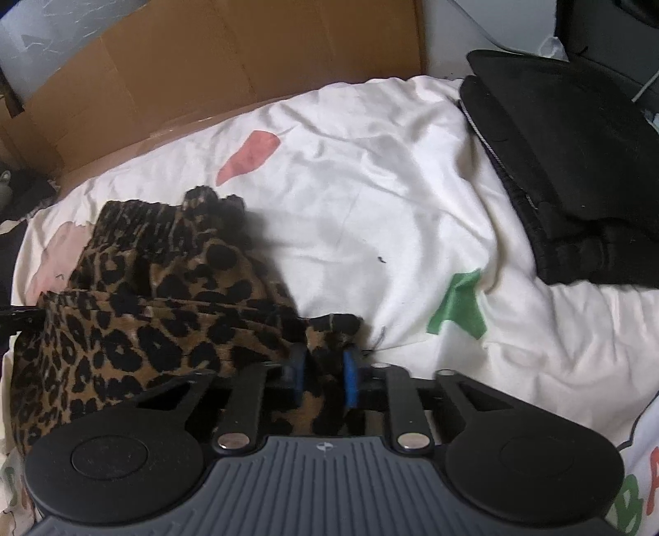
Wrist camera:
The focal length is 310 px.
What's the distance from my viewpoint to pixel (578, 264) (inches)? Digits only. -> 5.8
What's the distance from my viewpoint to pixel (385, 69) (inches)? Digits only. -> 12.5
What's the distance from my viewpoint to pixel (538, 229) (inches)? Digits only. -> 6.4
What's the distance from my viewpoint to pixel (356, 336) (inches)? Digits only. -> 6.4
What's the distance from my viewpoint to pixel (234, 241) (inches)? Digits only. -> 7.1
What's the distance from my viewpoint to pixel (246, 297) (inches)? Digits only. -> 6.5
